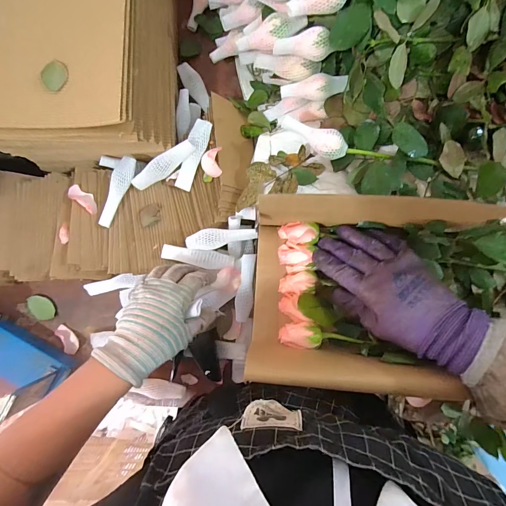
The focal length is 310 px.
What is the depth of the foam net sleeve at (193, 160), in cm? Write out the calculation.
Edge pixels: (204, 120), (183, 190)
Actual size ≈ 10.0 cm
Apparent size = sqrt((204 - 183)^2 + (190 - 120)^2) = 73 px
Distance from the camera = focal length * actual size / apparent size = 310 * 10.0 / 73 = 42.5 cm
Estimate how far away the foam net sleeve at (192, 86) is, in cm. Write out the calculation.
Edge pixels: (178, 65), (208, 108)
Actual size ≈ 8.2 cm
Apparent size = sqrt((208 - 178)^2 + (108 - 65)^2) = 52 px
Distance from the camera = focal length * actual size / apparent size = 310 * 8.2 / 52 = 48.9 cm
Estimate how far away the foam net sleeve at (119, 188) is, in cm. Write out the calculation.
Edge pixels: (121, 158), (109, 227)
Actual size ≈ 9.6 cm
Apparent size = sqrt((121 - 109)^2 + (227 - 158)^2) = 70 px
Distance from the camera = focal length * actual size / apparent size = 310 * 9.6 / 70 = 42.5 cm
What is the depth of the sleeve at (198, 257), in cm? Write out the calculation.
Edge pixels: (161, 253), (234, 263)
Actual size ≈ 10.2 cm
Apparent size = sqrt((234 - 161)^2 + (263 - 253)^2) = 74 px
Distance from the camera = focal length * actual size / apparent size = 310 * 10.2 / 74 = 42.7 cm
